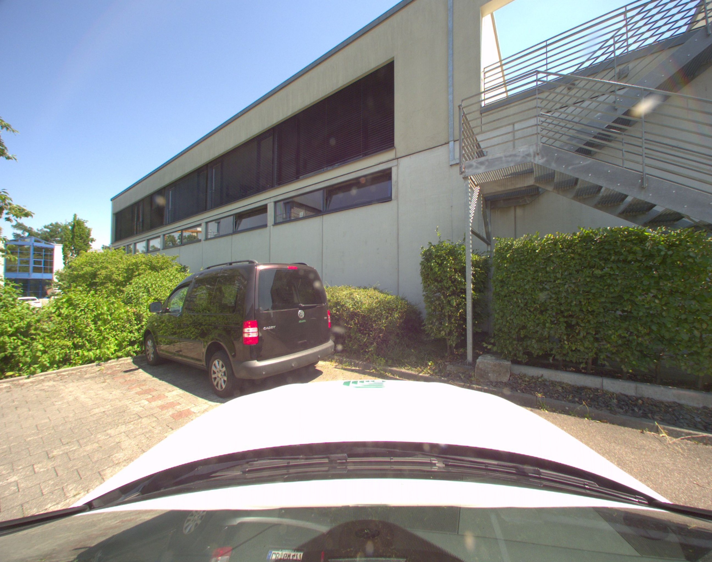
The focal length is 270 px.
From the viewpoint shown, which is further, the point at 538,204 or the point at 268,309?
the point at 538,204

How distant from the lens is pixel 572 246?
3.51 meters

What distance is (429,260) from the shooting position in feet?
15.2

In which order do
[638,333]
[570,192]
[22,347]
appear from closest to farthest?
[638,333] < [570,192] < [22,347]

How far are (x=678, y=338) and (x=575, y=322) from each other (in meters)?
0.90

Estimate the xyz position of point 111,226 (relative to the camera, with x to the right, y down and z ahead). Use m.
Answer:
(-22.44, -4.70, 23.97)

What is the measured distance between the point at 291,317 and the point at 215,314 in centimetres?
108

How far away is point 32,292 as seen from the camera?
3573 centimetres

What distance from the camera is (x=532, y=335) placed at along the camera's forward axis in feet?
12.3

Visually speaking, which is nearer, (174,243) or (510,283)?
(510,283)

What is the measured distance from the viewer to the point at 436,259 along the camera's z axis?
451 cm

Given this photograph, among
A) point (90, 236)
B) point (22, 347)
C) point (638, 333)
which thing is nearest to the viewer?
point (638, 333)

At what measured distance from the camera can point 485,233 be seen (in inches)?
231

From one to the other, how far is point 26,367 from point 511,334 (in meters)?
8.06

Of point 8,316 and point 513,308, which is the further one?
point 8,316

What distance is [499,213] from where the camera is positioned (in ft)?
19.9

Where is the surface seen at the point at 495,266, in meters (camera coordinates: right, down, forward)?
(2.00, -0.20, 3.98)

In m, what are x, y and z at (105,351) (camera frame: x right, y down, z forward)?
(-4.99, 1.39, 5.20)

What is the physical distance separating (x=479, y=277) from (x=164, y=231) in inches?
751

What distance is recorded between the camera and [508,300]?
12.7 feet

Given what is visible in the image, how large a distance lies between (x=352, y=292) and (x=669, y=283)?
4.95 m

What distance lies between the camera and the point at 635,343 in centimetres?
317

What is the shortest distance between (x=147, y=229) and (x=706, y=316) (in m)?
25.2
